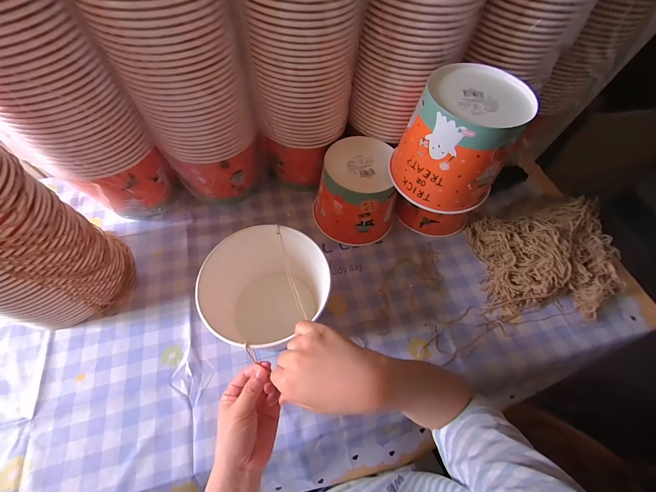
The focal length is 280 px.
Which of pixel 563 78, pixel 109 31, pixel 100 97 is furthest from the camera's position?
pixel 563 78

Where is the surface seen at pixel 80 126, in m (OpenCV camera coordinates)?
(-0.315, -0.152, 0.353)

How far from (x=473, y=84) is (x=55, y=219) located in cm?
57.2

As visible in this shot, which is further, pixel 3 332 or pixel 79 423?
pixel 3 332

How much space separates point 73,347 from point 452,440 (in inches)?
21.52

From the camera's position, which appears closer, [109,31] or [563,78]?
[109,31]

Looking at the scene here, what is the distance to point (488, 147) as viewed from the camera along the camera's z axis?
1.064 feet

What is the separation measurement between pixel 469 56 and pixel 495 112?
0.165 metres

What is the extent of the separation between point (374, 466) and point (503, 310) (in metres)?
0.338

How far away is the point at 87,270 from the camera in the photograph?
0.405 m

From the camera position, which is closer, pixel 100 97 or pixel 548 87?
pixel 100 97

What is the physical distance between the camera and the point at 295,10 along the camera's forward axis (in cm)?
30.3

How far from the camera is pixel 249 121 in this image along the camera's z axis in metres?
0.445

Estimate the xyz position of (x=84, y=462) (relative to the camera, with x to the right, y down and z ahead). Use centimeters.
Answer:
(-31.3, 27.8, 35.5)

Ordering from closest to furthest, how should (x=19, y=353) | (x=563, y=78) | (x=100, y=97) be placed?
(x=100, y=97), (x=19, y=353), (x=563, y=78)

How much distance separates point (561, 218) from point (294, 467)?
63.6cm

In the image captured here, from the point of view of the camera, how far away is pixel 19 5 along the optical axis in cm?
26.1

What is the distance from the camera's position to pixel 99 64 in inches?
13.22

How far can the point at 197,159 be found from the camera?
0.444 meters

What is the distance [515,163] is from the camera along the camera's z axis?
0.644m

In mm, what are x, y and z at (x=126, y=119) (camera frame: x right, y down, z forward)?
(-284, -179, 390)

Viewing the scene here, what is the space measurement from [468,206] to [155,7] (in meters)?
0.442

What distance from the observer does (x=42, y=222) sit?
0.334 m
